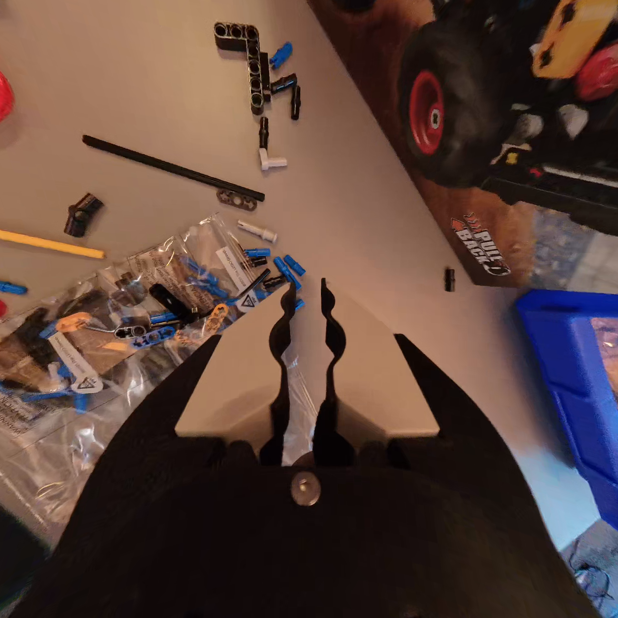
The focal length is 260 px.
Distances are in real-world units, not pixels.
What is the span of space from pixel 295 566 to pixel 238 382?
44 millimetres

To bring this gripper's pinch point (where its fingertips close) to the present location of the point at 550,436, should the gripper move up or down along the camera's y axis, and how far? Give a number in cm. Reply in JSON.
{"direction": "down", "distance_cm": 12.7}

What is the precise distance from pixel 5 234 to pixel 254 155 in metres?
0.134

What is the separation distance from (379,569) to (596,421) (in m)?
0.221

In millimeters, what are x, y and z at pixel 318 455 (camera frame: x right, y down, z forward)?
(7, 101, 179)

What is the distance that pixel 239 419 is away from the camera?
2.58 inches

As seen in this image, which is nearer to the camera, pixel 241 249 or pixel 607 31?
pixel 607 31

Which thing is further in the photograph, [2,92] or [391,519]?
[2,92]

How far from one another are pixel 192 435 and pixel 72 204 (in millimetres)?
155

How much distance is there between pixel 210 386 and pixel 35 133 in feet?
0.557

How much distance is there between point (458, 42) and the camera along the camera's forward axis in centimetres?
10.1

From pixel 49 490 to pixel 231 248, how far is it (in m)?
0.176

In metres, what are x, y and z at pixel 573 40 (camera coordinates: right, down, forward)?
(0.079, -0.080, 0.077)

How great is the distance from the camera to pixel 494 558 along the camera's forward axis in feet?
0.135

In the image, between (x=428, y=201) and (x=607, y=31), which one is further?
(x=428, y=201)

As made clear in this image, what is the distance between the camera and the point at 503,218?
0.442 ft

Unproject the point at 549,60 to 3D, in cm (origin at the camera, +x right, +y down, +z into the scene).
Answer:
(7.8, -8.1, 8.4)

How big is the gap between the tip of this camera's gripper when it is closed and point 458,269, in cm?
11.6

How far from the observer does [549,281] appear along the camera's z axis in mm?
138

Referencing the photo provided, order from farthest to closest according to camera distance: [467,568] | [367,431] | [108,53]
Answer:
[108,53] → [367,431] → [467,568]

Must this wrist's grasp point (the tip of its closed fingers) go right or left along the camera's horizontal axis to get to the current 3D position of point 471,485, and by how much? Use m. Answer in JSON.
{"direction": "right", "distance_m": 0.033}

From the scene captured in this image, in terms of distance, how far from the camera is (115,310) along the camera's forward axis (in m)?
0.146

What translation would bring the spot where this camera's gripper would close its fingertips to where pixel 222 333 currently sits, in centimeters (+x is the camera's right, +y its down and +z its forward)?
(-3.3, 2.4, -5.7)

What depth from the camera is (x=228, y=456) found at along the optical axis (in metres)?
0.058

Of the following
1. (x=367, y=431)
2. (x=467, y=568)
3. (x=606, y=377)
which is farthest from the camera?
(x=606, y=377)

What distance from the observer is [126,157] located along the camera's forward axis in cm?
14.0

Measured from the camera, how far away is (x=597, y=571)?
1398 millimetres
